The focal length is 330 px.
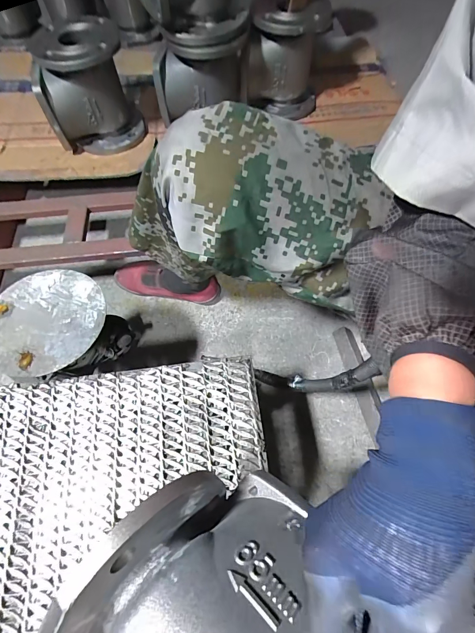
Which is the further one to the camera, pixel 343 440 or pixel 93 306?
pixel 343 440

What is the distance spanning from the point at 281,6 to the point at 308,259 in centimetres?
63.1

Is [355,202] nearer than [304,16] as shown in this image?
Yes

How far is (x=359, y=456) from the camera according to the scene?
60.1 centimetres

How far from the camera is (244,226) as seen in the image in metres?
0.32

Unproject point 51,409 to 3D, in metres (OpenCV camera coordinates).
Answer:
(-0.252, 0.125, 0.441)

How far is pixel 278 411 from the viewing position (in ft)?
2.11

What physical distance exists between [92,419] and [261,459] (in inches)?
9.08

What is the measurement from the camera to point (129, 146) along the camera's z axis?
2.459 feet

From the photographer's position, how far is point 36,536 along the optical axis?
379 mm

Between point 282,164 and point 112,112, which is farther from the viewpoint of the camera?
point 112,112

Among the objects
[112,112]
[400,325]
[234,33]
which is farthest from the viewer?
[112,112]

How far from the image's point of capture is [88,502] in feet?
1.29

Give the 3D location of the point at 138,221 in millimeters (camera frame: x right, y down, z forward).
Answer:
(-142, -136, 467)

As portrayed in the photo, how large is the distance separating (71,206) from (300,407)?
636mm

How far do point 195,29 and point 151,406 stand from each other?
64.3 cm

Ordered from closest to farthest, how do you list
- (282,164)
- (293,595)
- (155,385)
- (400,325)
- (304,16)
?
1. (400,325)
2. (293,595)
3. (282,164)
4. (155,385)
5. (304,16)

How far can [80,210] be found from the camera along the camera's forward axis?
27.79 inches

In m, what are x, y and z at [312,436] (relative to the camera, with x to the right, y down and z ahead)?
(0.142, 0.227, 0.618)

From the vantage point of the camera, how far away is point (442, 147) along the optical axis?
0.620 feet

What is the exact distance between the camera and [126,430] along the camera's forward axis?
432mm

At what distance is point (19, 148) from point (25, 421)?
667 millimetres

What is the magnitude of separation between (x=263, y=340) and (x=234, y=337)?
0.06 m
